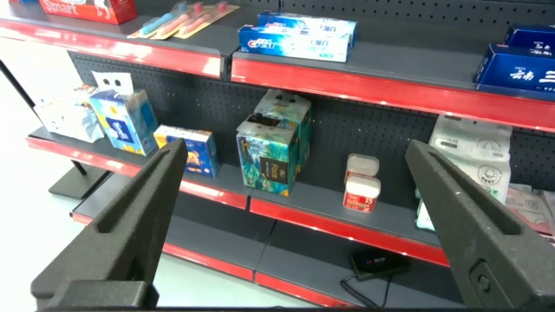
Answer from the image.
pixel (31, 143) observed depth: 94.6 centimetres
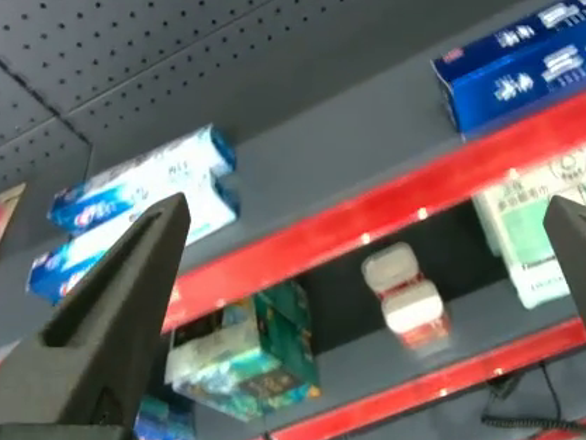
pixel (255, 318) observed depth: 59.9 centimetres
